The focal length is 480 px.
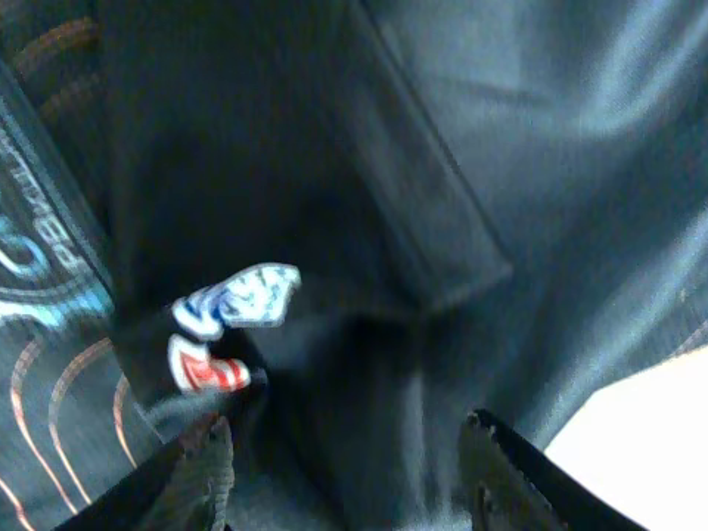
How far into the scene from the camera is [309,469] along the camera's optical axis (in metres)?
0.118

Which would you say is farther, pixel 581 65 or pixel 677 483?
pixel 677 483

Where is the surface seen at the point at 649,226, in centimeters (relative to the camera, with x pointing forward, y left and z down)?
(11.8, -7.3, -1.0)

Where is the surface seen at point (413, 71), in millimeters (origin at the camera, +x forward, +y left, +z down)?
(103, -13, -42)

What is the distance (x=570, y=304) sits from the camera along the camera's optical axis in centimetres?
12.0

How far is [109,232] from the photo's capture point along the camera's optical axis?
106mm

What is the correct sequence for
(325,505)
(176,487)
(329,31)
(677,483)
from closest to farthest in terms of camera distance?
(176,487)
(329,31)
(325,505)
(677,483)

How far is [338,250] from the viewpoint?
0.365ft

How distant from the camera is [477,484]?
8.5 cm

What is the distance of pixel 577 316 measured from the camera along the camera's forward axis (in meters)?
0.120

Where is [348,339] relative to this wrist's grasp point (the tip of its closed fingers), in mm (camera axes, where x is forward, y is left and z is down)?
(21, -1, -16)

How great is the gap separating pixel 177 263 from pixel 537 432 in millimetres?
103

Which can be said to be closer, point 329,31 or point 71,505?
point 329,31

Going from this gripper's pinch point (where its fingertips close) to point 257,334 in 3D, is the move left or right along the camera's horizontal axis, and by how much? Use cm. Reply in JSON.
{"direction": "left", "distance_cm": 2.0}

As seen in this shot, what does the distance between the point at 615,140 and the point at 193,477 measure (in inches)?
4.54

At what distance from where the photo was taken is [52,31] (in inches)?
3.61

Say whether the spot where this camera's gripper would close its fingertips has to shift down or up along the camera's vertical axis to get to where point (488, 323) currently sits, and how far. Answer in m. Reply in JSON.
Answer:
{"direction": "up", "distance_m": 0.019}

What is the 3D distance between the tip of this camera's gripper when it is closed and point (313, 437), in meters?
0.025

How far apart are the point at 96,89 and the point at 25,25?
0.016 metres

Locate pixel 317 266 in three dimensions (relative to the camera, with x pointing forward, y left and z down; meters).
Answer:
(0.111, 0.008, 0.000)

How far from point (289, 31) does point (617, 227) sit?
0.293 feet

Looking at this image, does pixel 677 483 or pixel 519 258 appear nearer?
pixel 519 258

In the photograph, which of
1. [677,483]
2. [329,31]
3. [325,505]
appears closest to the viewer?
[329,31]

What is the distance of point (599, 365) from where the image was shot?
0.126 metres

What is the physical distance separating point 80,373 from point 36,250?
0.032 meters

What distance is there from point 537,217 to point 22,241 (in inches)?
4.67

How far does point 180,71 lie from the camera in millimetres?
97
